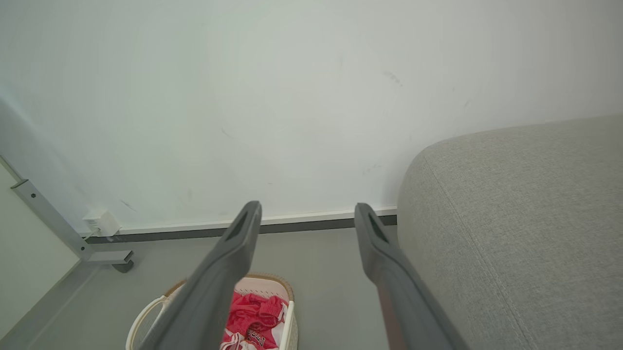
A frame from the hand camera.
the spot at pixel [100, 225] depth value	834 millimeters
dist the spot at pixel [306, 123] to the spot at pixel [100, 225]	842 millimeters
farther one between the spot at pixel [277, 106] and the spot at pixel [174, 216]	The spot at pixel [174, 216]
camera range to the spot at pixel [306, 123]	584 millimeters
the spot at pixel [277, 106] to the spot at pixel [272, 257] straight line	438 millimeters
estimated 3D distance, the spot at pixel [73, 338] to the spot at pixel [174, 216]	430 millimeters
